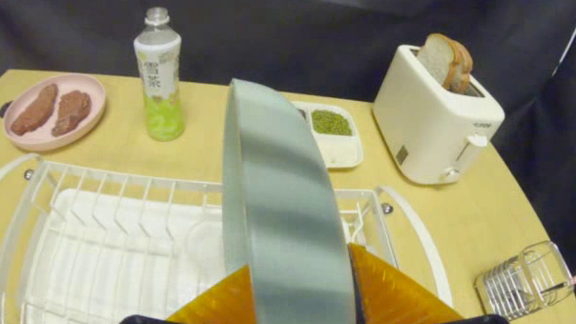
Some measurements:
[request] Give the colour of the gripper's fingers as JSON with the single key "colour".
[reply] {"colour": "orange"}
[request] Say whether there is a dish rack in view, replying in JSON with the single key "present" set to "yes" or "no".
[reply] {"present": "yes"}
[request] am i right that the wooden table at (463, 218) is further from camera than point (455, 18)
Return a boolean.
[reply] false
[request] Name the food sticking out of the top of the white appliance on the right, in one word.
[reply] Bread
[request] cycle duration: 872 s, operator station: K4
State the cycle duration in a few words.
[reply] 872 s
